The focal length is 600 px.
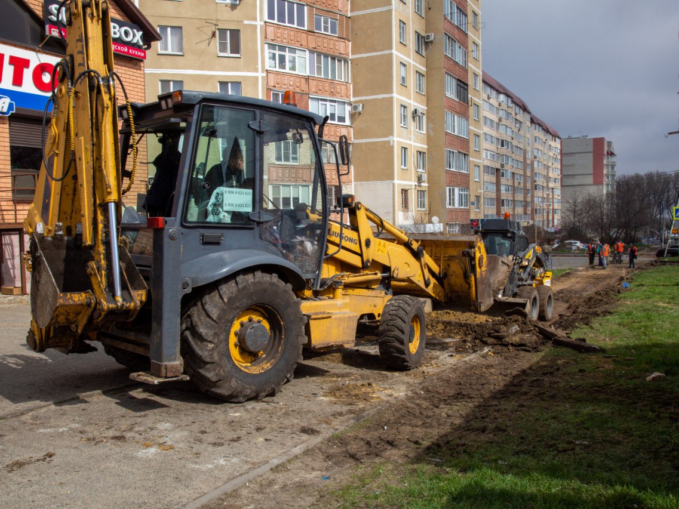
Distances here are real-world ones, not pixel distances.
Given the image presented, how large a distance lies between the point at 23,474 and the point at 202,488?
1295 mm

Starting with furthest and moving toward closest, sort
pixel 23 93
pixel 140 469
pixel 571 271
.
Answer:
pixel 571 271 > pixel 23 93 > pixel 140 469

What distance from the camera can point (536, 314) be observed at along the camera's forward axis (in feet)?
39.3

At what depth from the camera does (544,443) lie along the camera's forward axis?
5031 mm

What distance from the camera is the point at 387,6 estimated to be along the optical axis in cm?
3957

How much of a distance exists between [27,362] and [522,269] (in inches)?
400

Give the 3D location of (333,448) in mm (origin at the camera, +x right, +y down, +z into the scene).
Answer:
(-51, 1622, 4980)

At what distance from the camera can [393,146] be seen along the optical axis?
4014 cm

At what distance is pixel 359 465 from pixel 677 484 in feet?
7.34

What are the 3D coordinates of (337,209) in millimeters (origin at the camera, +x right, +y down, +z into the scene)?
(-31, -557, 7415)

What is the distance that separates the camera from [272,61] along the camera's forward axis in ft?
110

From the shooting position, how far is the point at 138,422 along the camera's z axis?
17.7 ft

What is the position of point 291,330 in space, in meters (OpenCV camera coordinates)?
(-0.49, 0.79, 6.14)

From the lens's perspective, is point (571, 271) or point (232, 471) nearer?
point (232, 471)

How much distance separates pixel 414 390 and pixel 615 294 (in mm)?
13106

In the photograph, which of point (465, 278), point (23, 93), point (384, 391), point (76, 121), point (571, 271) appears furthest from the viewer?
point (571, 271)

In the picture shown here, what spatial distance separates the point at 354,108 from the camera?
3975 cm

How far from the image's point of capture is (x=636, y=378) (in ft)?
23.1

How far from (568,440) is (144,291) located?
3.89 m

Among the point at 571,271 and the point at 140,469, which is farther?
the point at 571,271

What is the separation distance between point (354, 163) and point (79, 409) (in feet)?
119

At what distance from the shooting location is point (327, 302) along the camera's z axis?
6913mm

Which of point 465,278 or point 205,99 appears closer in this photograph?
point 205,99
